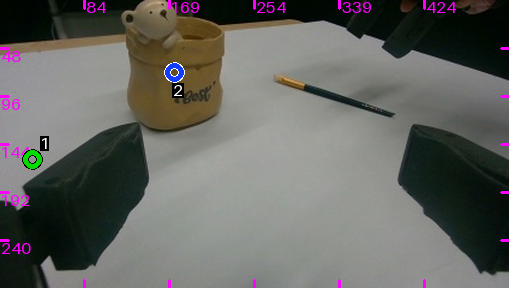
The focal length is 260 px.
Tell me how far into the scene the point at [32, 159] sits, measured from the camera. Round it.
18 cm
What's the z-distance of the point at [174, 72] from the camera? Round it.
20 cm
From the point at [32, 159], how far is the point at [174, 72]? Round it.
12 cm
